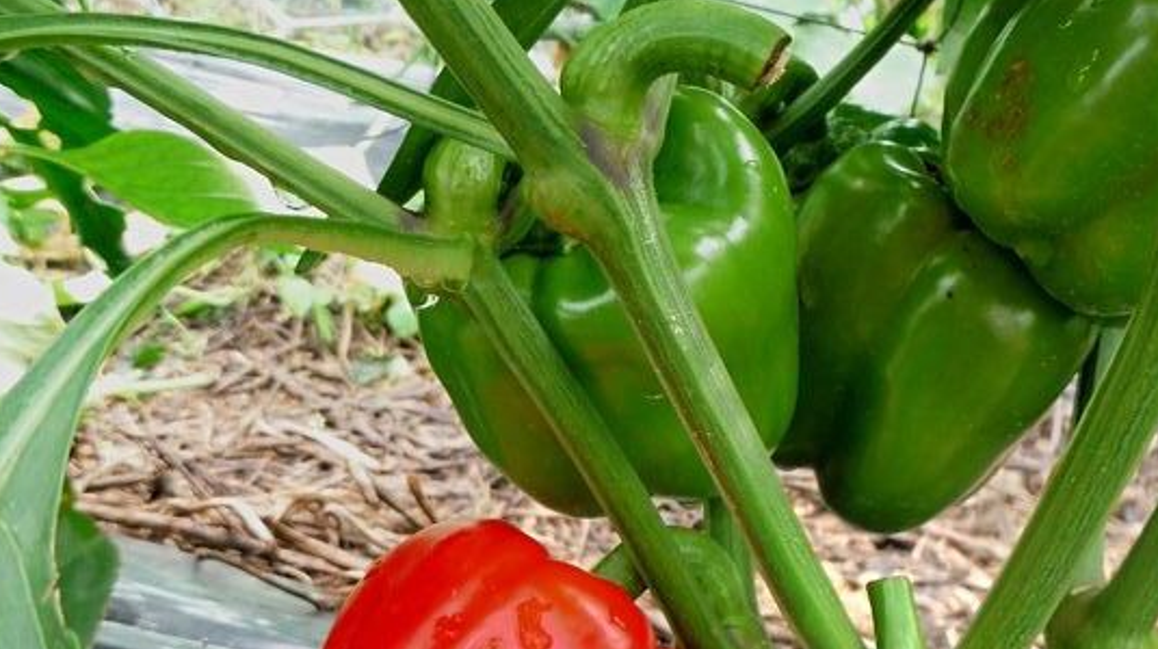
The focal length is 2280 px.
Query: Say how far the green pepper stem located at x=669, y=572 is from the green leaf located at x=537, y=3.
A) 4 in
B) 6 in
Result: A)
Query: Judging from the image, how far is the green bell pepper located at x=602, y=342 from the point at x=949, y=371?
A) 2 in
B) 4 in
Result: B)
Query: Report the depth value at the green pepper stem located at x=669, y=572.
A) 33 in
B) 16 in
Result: B)
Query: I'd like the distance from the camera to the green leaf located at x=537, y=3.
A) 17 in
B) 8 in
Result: A)
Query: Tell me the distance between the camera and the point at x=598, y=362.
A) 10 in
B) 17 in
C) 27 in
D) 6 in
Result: B)
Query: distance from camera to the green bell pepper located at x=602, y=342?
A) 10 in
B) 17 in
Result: B)
